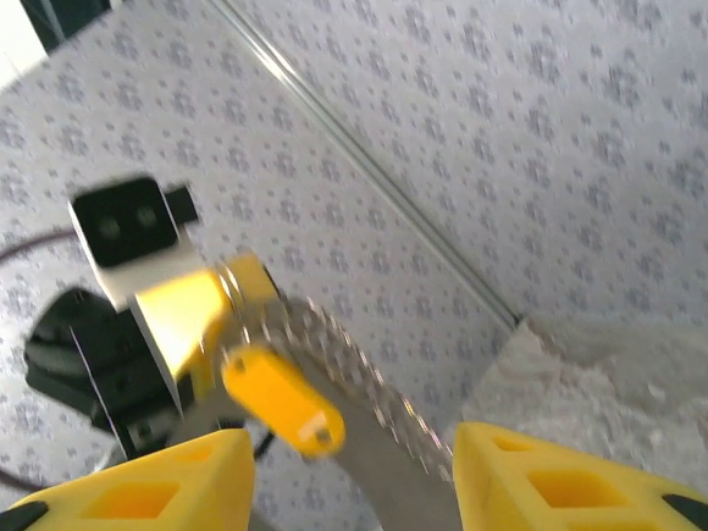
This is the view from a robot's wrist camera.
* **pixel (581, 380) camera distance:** 0.742 m
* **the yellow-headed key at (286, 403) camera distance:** 0.164 m
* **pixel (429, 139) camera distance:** 0.782 m
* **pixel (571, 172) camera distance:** 0.632 m
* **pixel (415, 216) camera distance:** 0.954 m
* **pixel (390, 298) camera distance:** 0.943 m
